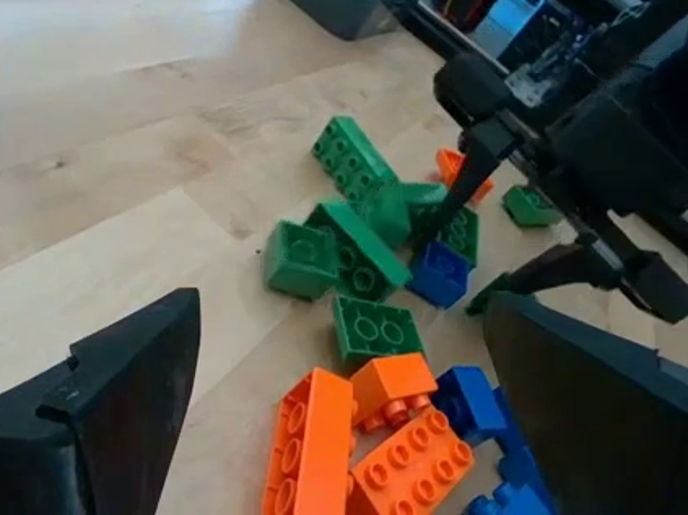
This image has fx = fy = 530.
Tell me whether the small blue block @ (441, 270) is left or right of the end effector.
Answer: right
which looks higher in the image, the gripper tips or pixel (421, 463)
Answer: the gripper tips
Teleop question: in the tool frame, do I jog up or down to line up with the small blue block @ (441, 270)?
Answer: down
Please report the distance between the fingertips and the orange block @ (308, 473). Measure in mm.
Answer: ~101 mm
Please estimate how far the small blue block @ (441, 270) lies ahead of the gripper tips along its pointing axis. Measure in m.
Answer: ~0.209 m
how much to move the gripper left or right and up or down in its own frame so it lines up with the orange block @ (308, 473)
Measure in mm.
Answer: left: 5 mm / down: 89 mm
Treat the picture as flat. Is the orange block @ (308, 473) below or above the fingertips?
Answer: below
